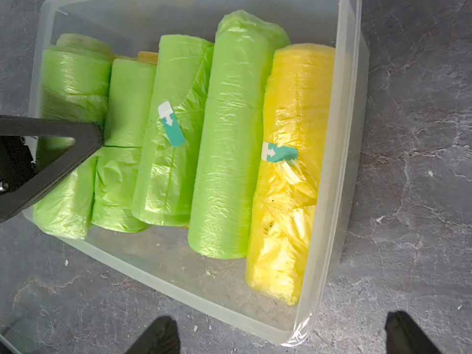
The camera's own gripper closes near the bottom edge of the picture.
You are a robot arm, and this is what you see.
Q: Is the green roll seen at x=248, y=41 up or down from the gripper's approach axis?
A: Move the gripper up.
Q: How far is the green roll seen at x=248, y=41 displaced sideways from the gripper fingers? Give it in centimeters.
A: It's 2.0 centimeters left.
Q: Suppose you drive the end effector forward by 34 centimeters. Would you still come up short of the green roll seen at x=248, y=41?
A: no
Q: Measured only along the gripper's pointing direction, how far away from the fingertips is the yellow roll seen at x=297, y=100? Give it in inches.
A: Around 4.4 inches to go.
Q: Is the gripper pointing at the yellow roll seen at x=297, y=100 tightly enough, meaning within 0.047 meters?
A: yes
